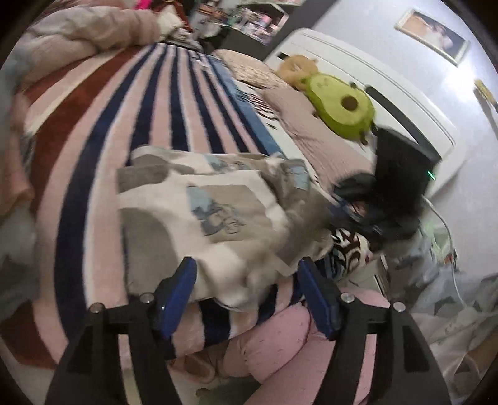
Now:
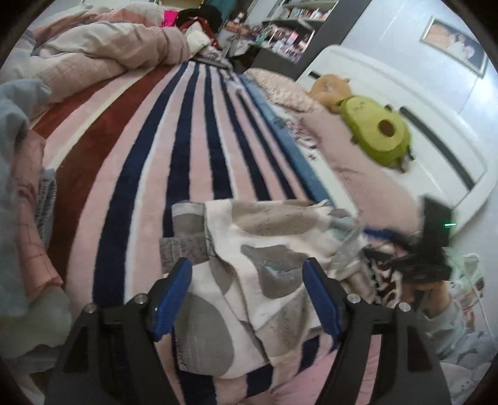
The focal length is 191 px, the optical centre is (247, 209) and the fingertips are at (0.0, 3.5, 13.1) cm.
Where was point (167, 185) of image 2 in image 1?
[130, 140]
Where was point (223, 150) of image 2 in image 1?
[183, 115]
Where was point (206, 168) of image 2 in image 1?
[166, 128]
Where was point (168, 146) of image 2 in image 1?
[133, 112]
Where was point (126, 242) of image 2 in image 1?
[90, 185]
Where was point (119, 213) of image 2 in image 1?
[86, 164]
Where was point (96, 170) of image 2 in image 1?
[67, 132]
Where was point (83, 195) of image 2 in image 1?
[56, 152]
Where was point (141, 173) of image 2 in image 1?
[107, 132]
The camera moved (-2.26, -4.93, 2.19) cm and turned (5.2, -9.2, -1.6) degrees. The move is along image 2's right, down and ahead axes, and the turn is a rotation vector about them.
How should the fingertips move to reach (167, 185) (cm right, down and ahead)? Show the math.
Same point in image 1: (130, 140)
Lens distortion: too large to triangulate
Depth by eye ≈ 23.7 cm
Right of the camera ≈ -10.6 cm
Down from the camera ≈ -3.1 cm
Offset = (right, down, depth) - fingertips = (-10.6, -3.1, 23.7) - (0.0, 3.5, 13.1) = (-10.6, -6.6, 10.6) cm
Between the fingers? no
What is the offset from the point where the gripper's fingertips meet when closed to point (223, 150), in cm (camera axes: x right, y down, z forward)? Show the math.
Same point in image 1: (183, 115)
Lens distortion: too large to triangulate
Depth by eye ≈ 35.1 cm
Right of the camera ≈ -4.6 cm
Down from the camera ≈ -11.2 cm
Offset = (right, down, depth) - fingertips = (-4.6, -11.2, 35.1) - (0.0, 3.5, 13.1) = (-4.6, -14.7, 22.0) cm
Between the fingers? no
